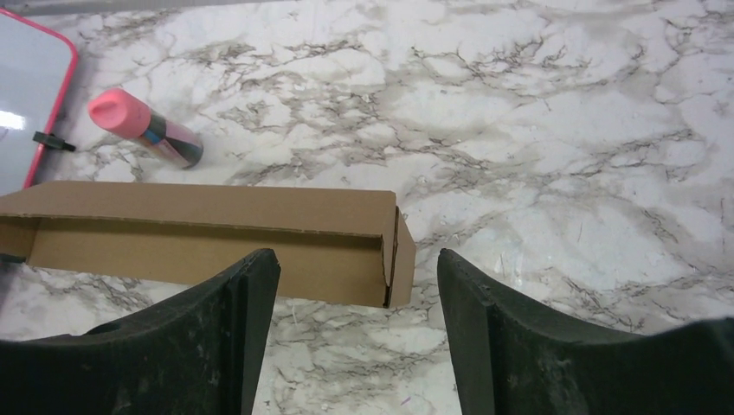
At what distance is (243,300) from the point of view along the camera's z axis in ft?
0.355

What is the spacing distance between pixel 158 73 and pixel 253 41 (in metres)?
0.139

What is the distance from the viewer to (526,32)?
0.430m

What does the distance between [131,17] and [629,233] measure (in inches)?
27.35

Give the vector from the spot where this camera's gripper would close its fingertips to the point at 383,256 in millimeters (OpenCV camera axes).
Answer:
(12, 6, 51)

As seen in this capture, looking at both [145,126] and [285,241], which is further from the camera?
[145,126]

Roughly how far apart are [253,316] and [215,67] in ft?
1.531

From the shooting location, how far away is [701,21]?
39.9cm

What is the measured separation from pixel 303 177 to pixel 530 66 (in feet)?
0.940

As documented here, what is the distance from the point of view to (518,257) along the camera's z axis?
379 millimetres

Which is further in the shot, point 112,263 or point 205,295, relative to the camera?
point 112,263

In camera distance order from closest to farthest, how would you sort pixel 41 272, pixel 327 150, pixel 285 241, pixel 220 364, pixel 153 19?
pixel 220 364 < pixel 285 241 < pixel 327 150 < pixel 41 272 < pixel 153 19

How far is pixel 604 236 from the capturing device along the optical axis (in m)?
0.369

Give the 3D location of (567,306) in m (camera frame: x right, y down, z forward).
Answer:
(0.192, 0.094, 0.362)

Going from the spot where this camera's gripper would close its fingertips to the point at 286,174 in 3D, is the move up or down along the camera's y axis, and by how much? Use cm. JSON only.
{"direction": "up", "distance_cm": 6.1}

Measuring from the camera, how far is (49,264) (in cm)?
25.7

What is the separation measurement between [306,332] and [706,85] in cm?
48.9

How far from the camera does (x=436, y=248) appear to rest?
0.394m

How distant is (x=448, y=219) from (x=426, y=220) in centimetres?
2.4

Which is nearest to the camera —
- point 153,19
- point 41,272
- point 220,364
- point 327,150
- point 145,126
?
point 220,364

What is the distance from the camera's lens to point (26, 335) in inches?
17.89

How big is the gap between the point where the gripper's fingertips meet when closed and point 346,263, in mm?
74

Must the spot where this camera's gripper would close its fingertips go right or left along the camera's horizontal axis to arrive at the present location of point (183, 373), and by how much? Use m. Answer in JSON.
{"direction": "left", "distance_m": 0.032}

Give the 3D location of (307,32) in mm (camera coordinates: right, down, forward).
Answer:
(-79, -228, 480)

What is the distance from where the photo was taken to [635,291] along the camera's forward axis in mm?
354

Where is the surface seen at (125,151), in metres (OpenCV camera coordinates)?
(-0.320, -0.076, 0.488)
